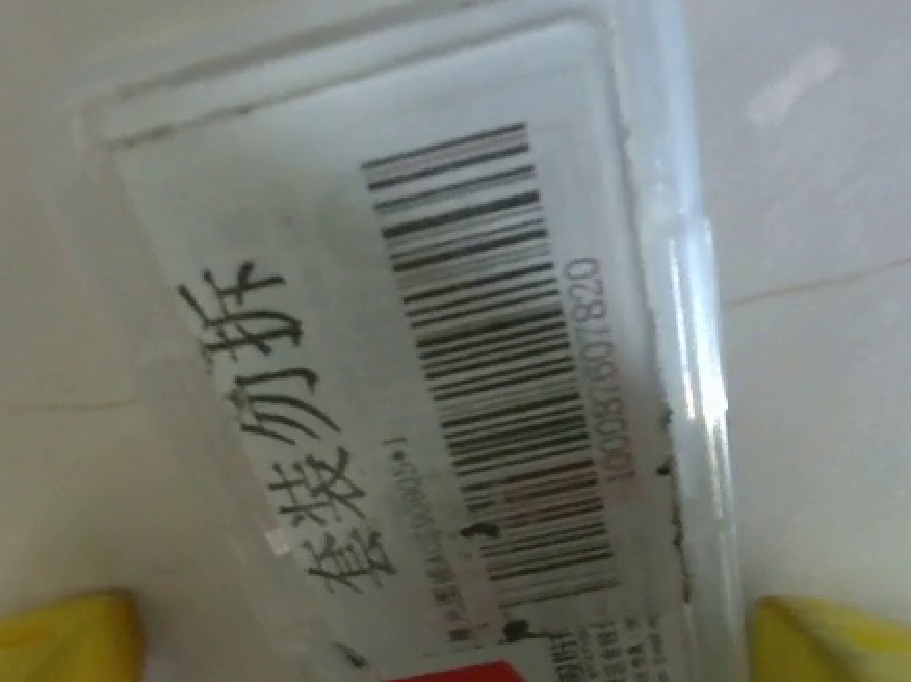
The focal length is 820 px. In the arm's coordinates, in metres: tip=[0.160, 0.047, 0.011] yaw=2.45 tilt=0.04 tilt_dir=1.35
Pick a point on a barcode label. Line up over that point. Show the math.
Barcode label: at (458, 450)
Spot straight below the gripper: (444, 639)
Error right in the picture ≈ 0.001 m
Error up in the picture ≈ 0.029 m
Picture right, in the arm's axes = (cos(yaw), sin(yaw)) = (cos(2.45), sin(2.45)) = (-0.770, 0.638)
Picture up, in the arm's axes = (-sin(yaw), cos(yaw)) = (-0.638, -0.770)
Move = error right × picture right + error up × picture up = 0.001 × (-0.770, 0.638) + 0.029 × (-0.638, -0.770) = (-0.019, -0.022) m
Target = tip + move = (0.160, 0.047) + (-0.019, -0.022) = (0.141, 0.025) m
Distance to move = √((-0.019)² + (-0.022)²) = 0.029 m
Lined up to begin with (within 0.02 m)? 0.029 ≥ 0.02, so no
